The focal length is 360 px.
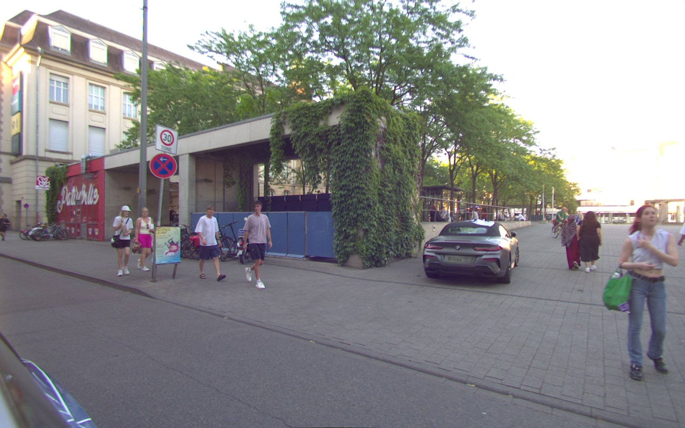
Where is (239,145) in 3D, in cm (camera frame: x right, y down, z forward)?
(-378, -254, 1380)

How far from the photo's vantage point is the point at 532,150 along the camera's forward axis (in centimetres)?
3871

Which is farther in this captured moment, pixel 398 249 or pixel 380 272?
pixel 398 249

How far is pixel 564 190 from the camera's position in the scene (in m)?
67.2

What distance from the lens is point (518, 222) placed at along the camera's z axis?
2912 centimetres

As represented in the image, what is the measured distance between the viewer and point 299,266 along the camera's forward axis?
10.5m

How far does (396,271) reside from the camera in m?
10.1

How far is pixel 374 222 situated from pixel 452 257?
9.94 ft

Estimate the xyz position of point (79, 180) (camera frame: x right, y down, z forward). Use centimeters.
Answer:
(-1730, -212, 2393)

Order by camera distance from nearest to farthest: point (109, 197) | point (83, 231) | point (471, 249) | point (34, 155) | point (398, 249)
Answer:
point (471, 249) < point (398, 249) < point (109, 197) < point (83, 231) < point (34, 155)

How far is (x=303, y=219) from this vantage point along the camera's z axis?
11.7m

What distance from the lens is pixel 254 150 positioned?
50.6 feet

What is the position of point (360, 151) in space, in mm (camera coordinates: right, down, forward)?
(669, -1679, 10007)

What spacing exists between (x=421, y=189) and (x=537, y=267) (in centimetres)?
471

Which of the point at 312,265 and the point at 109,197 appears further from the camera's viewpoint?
the point at 109,197

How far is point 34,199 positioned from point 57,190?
39.2 ft

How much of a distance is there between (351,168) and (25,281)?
895 centimetres

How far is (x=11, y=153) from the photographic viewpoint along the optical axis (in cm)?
3762

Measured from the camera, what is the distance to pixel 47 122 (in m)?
35.6

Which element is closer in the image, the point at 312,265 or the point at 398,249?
the point at 312,265

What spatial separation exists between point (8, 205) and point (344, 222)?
43949mm

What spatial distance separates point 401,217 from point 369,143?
301cm

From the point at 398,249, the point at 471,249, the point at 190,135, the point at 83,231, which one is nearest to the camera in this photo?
the point at 471,249
